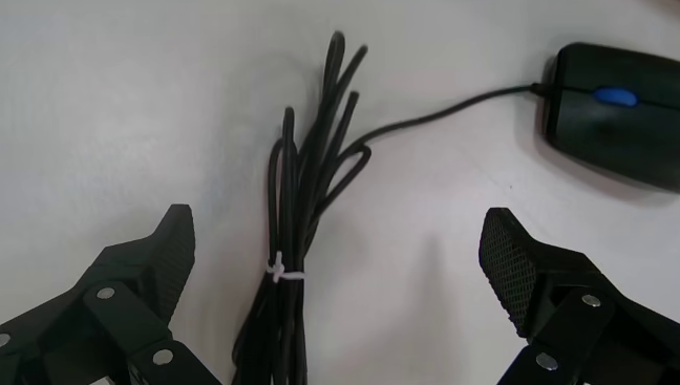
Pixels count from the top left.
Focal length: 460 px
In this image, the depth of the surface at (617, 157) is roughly 0.22 metres.
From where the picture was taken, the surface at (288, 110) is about 0.18 metres away.
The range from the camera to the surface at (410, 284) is 0.20 metres.
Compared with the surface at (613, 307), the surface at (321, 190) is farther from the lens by 0.08 metres.
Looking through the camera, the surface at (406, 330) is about 0.20 metres away.
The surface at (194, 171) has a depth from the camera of 0.17 metres.
